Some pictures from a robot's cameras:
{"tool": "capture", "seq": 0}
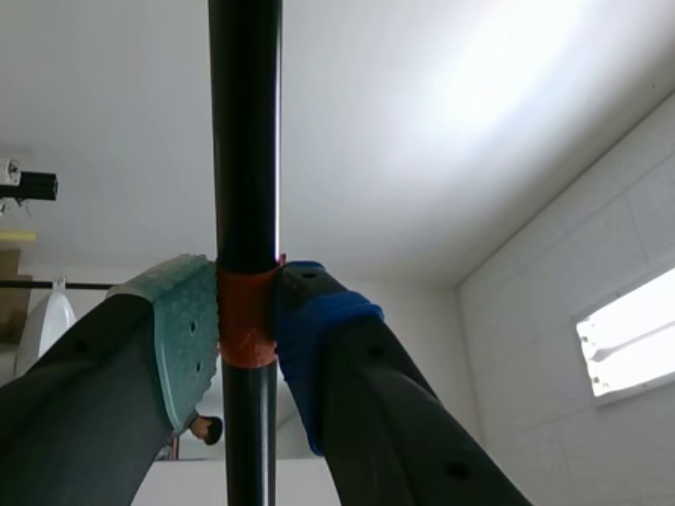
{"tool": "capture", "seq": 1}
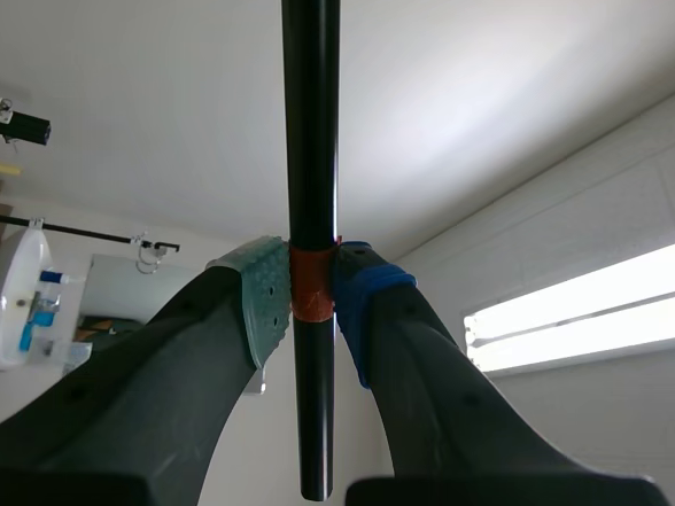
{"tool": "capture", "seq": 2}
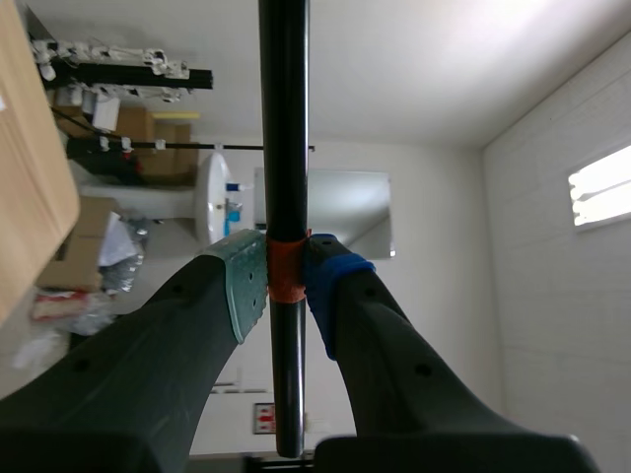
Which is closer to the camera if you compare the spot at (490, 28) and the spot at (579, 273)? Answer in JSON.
{"result": "spot at (490, 28)"}

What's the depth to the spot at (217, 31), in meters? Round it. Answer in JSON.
{"result_m": 1.6}

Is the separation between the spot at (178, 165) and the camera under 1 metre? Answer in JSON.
{"result": false}

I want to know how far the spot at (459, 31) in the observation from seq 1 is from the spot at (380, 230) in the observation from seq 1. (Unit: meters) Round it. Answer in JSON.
{"result_m": 1.3}

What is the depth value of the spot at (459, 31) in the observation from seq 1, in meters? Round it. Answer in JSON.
{"result_m": 1.2}

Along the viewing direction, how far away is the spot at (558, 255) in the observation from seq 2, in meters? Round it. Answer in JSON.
{"result_m": 2.1}

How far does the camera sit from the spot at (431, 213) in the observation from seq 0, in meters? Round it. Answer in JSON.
{"result_m": 2.4}

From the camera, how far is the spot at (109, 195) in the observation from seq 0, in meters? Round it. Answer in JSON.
{"result_m": 2.1}

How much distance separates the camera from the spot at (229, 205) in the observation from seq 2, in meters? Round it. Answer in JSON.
{"result_m": 2.5}

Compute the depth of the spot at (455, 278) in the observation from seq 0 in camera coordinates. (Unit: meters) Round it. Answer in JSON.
{"result_m": 3.0}

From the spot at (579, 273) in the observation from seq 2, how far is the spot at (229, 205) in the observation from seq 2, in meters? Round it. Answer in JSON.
{"result_m": 2.0}

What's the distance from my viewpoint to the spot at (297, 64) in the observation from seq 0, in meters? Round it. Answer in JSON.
{"result_m": 1.6}

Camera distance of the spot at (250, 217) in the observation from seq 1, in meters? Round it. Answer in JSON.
{"result_m": 2.3}

